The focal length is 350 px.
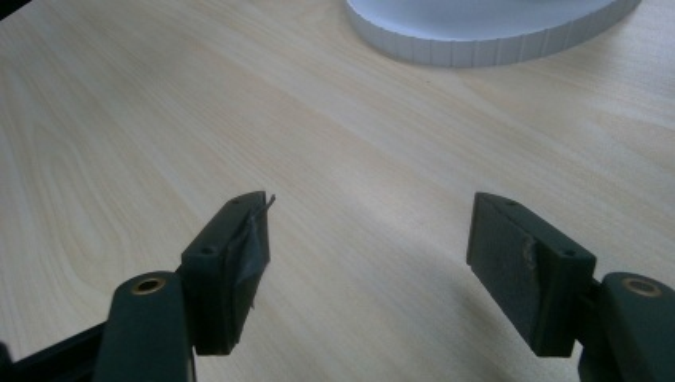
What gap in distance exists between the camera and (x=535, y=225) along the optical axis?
7.7 cm

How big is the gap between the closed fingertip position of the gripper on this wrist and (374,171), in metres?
0.048

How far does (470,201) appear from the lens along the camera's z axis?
13.9cm

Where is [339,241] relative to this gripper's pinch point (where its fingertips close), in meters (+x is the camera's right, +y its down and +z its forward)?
(-0.008, 0.014, 0.032)

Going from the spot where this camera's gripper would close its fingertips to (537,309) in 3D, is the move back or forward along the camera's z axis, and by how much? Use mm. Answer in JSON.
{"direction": "back", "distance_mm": 41}

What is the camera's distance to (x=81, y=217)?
18.9 cm

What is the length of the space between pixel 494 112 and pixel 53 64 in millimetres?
346

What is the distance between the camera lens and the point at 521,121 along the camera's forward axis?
151 millimetres

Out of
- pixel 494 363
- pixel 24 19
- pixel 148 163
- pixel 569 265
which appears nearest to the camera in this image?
pixel 569 265

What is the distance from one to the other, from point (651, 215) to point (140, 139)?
250 millimetres

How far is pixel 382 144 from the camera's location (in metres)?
0.163

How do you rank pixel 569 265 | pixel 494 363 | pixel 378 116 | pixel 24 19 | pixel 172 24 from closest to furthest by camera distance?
pixel 569 265
pixel 494 363
pixel 378 116
pixel 172 24
pixel 24 19

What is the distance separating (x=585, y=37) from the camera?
16.1cm

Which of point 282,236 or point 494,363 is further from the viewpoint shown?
point 282,236

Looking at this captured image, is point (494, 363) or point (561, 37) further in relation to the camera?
point (561, 37)

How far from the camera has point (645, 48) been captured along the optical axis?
154 millimetres

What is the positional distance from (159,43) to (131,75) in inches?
1.37

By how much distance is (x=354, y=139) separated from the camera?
0.554 ft

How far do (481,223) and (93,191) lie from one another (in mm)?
208

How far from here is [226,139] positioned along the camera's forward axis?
19.1 centimetres

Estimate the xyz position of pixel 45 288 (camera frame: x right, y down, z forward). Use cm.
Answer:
(-14.4, 4.9, 17.0)

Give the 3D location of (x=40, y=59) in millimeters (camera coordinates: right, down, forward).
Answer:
(-260, -115, 301)

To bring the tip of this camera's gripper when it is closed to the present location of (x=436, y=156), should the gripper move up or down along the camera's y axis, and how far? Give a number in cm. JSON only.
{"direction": "up", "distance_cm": 2.2}

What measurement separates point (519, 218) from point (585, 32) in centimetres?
13.5

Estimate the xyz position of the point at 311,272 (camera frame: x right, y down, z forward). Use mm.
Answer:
(-10, 33, 140)

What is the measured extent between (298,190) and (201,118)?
0.088m

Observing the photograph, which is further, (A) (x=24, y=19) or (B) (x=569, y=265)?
(A) (x=24, y=19)
